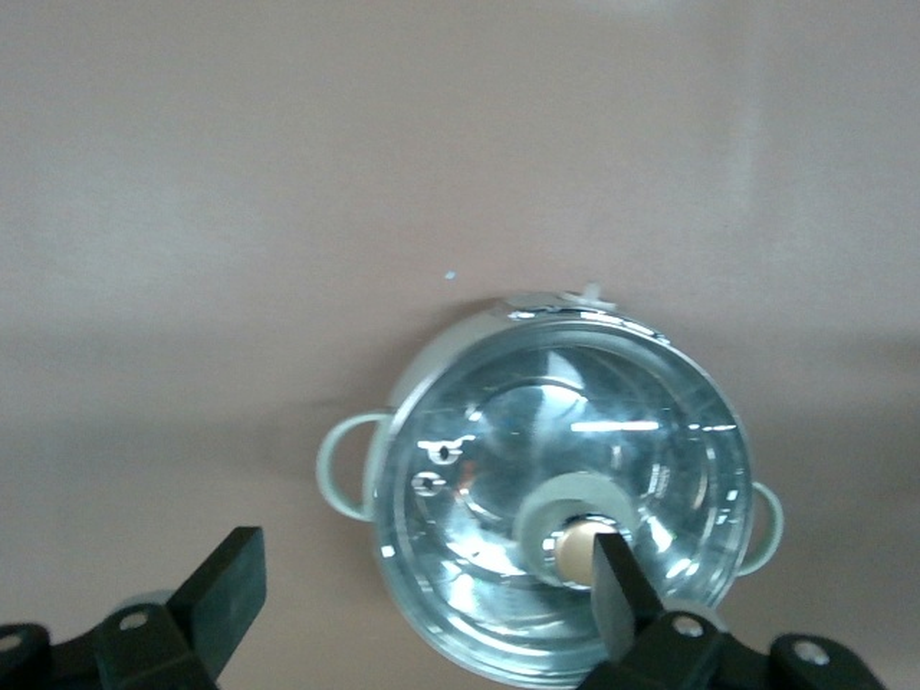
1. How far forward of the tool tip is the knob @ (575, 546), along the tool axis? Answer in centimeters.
11.8
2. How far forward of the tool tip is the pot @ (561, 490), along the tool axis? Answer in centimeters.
14.3
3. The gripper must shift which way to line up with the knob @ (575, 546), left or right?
right
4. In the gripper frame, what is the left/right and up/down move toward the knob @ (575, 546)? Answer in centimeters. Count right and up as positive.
6.7, -4.9
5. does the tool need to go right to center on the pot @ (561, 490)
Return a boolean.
true
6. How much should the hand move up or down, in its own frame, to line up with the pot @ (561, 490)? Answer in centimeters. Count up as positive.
-2.8
